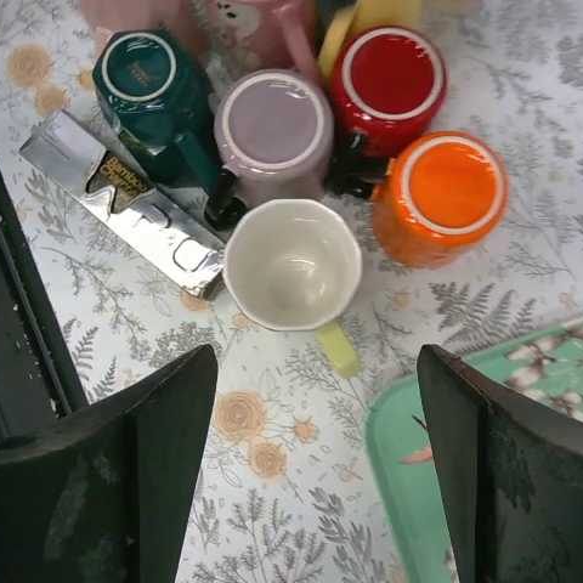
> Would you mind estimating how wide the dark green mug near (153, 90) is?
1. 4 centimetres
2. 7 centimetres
2
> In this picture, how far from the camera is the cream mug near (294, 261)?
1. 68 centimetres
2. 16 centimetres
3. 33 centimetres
3
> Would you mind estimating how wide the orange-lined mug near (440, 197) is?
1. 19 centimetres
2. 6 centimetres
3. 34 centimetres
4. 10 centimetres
4
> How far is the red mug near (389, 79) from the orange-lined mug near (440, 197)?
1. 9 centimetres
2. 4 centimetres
1
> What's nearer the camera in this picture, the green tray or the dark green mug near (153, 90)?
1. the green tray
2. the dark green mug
2
